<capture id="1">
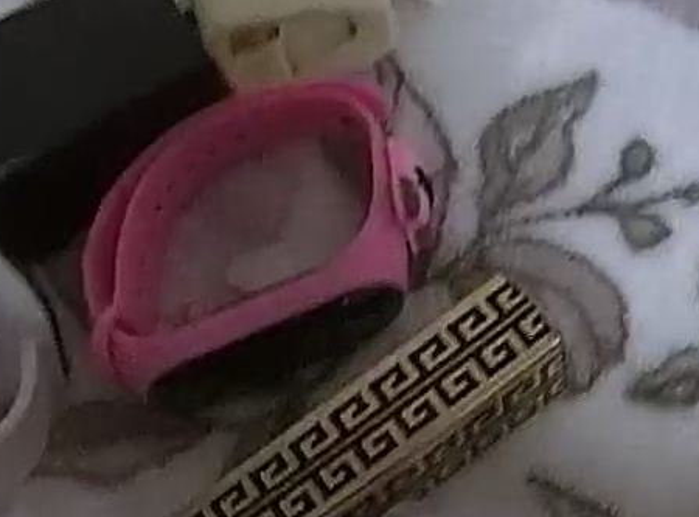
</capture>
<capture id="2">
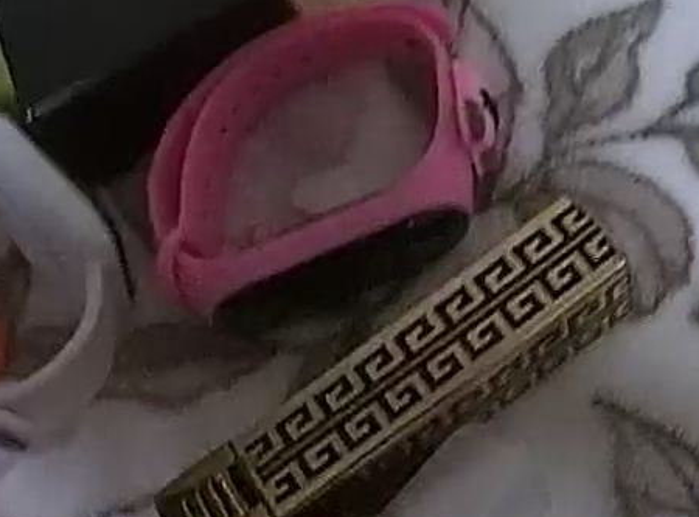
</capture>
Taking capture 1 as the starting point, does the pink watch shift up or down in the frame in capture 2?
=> up
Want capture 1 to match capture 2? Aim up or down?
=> down
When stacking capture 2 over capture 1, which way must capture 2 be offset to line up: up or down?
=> down
